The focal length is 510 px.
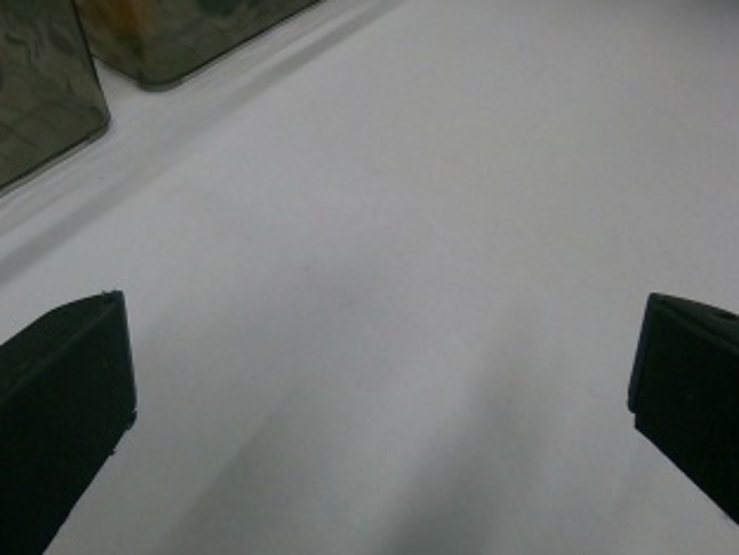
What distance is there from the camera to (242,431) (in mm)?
126

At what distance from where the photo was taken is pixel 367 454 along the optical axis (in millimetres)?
127

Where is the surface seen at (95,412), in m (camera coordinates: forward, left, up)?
(0.071, 0.039, -0.019)

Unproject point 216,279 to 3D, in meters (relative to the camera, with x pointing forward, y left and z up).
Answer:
(0.153, 0.047, -0.001)

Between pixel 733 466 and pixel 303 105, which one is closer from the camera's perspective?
pixel 733 466

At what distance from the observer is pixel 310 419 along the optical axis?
0.429 ft

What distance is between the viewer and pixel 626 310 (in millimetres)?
165

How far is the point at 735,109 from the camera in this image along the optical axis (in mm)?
245

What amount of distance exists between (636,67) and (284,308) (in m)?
0.22

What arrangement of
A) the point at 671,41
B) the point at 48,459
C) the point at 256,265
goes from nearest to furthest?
the point at 48,459, the point at 256,265, the point at 671,41

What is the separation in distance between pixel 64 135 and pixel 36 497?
150 mm

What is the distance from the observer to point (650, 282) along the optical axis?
0.17 metres

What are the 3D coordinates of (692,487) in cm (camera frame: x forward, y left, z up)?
(13.2, -8.0, -5.2)

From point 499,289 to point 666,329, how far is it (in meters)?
0.08

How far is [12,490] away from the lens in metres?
0.05

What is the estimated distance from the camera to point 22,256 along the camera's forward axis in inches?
5.87

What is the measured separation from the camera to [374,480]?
0.12 m

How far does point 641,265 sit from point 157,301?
0.16 meters

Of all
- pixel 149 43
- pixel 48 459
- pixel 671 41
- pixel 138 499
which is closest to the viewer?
pixel 48 459

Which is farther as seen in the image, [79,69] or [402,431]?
[79,69]

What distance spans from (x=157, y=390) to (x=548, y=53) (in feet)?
0.79

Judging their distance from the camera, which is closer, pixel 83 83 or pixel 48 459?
pixel 48 459
